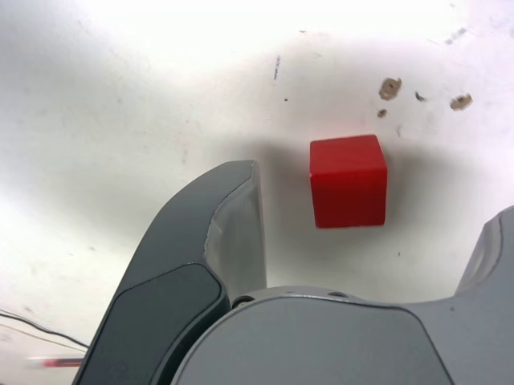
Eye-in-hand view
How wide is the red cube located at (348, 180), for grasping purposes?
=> 0.039 meters.
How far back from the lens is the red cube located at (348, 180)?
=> 0.166 meters.
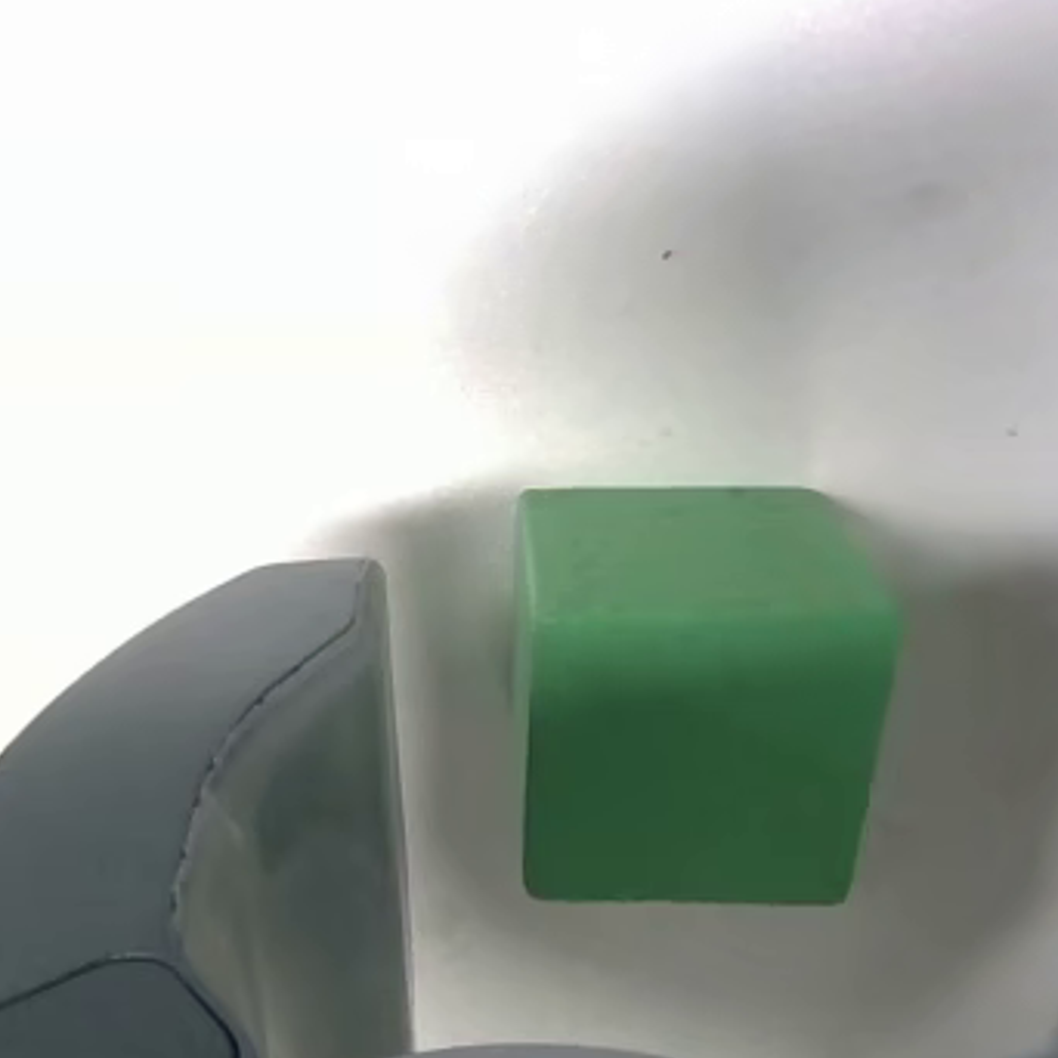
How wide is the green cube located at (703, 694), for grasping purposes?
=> 0.040 meters.
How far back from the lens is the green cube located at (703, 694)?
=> 0.131 meters.
